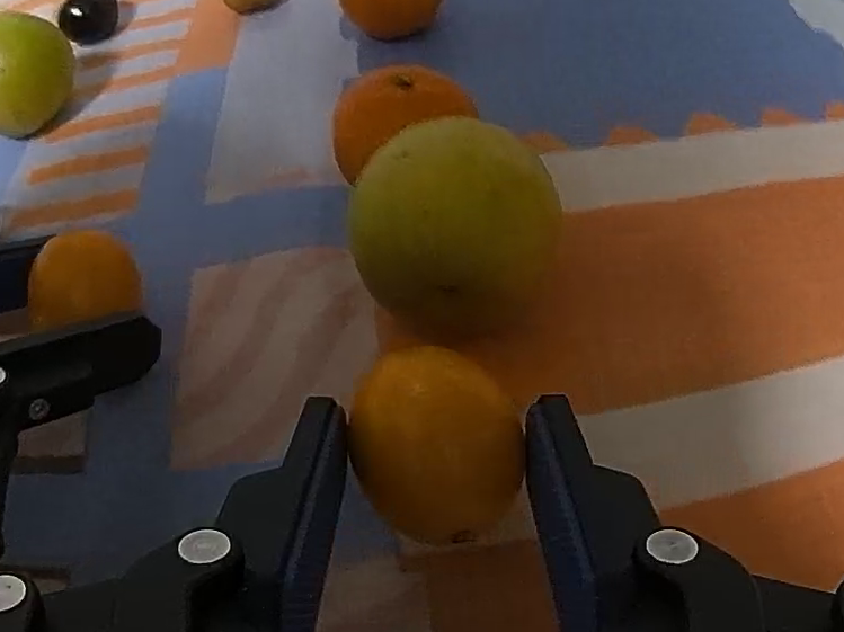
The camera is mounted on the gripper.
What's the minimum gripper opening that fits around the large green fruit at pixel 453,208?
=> 4.5 centimeters
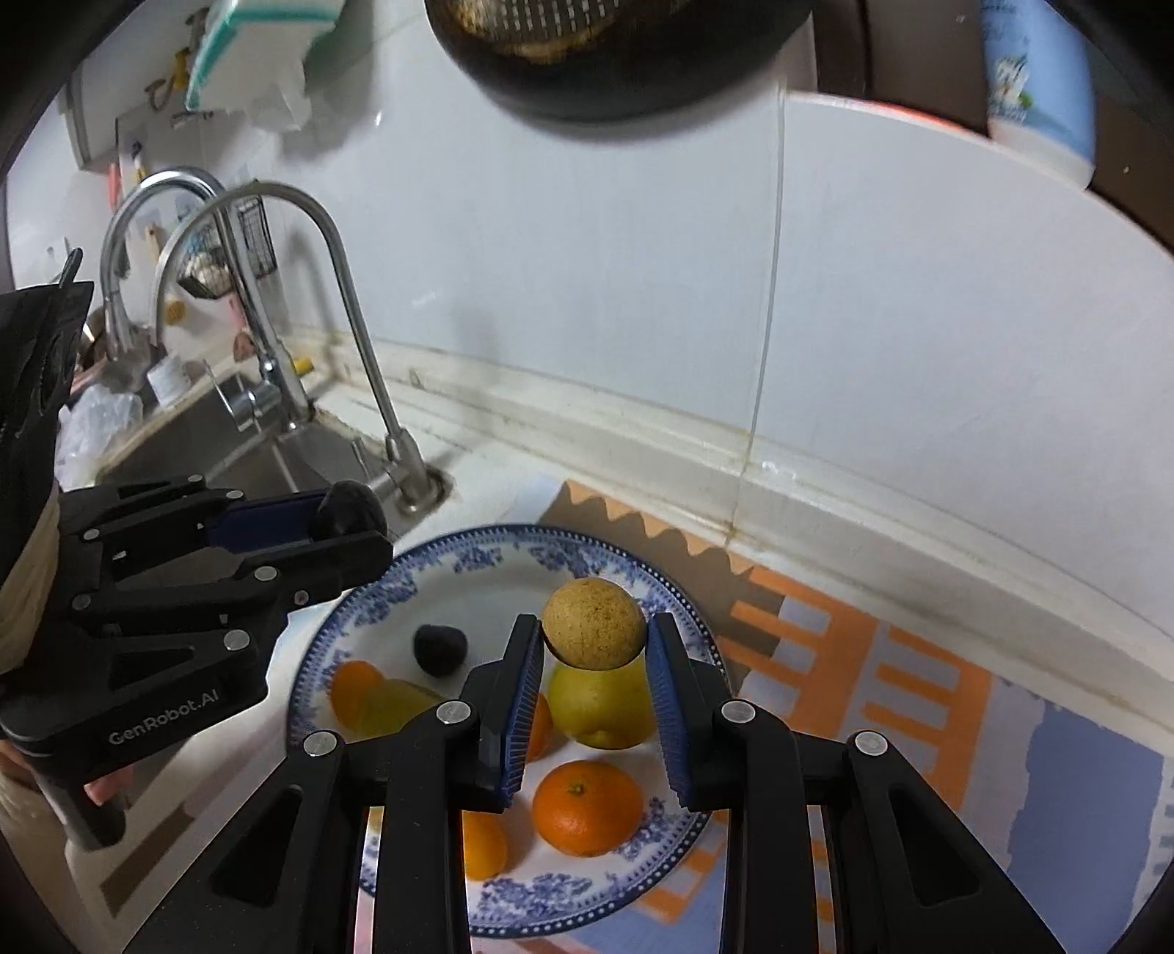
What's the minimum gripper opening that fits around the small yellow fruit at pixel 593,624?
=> 2.6 centimeters
